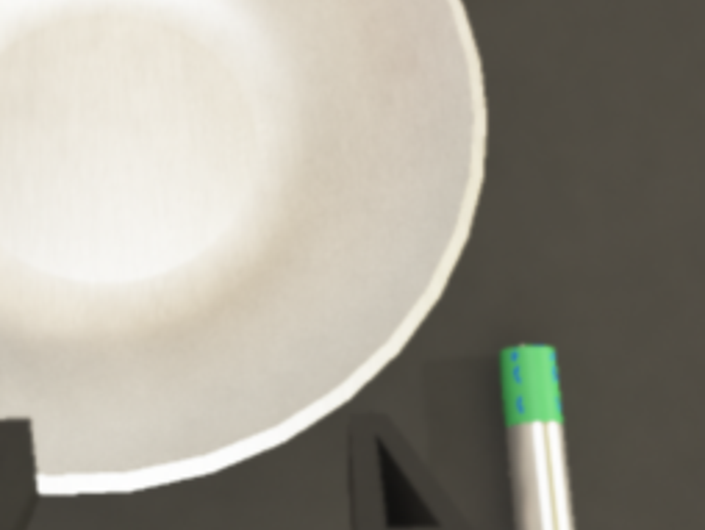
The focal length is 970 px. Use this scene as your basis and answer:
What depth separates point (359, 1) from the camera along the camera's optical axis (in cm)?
26.3

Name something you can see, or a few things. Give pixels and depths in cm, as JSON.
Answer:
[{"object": "bowl", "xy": [70, 126], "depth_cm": 25.6}, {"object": "battery", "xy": [537, 453], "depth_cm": 24.5}]

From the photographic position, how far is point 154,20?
0.883 feet

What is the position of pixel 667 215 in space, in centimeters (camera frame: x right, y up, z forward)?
(9.3, 1.5, 28.7)

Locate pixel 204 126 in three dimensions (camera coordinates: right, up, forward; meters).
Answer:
(-0.041, 0.038, 0.263)

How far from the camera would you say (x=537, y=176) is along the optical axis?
11.13 inches

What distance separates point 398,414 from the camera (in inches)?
10.04

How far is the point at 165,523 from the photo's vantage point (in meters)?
0.237

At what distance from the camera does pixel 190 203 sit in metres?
0.256

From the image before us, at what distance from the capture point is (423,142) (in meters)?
0.249

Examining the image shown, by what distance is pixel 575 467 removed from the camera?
26.0 centimetres
